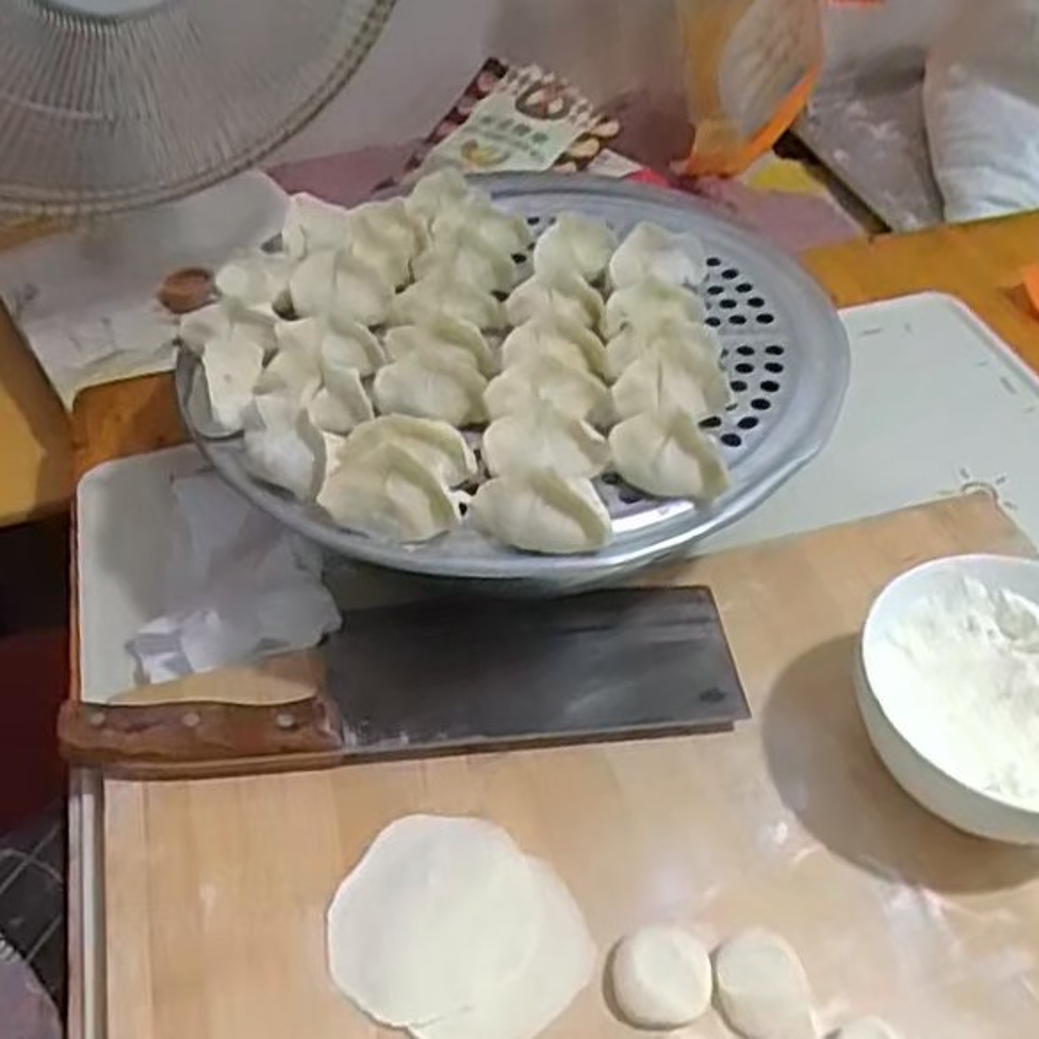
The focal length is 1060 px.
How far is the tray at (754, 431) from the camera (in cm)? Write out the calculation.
Edge pixels: (176, 383), (848, 383)
True size ~ 34.3 cm
Size in pixels = 848 - 176 = 672 px
Depth = focal length * true size / size in pixels = 1060 * 34.3 / 672 = 54.1 cm
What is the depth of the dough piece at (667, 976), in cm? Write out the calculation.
Edge pixels: (661, 924), (661, 1029)
True size ~ 4.0 cm
Size in pixels = 1029 - 924 = 105 px
Depth = focal length * true size / size in pixels = 1060 * 4.0 / 105 = 40.4 cm
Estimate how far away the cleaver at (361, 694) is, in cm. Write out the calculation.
Edge pixels: (60, 712), (732, 651)
True size ~ 31.7 cm
Size in pixels = sqrt((732 - 60)**2 + (712 - 651)**2) = 675 px
Depth = focal length * true size / size in pixels = 1060 * 31.7 / 675 = 49.8 cm
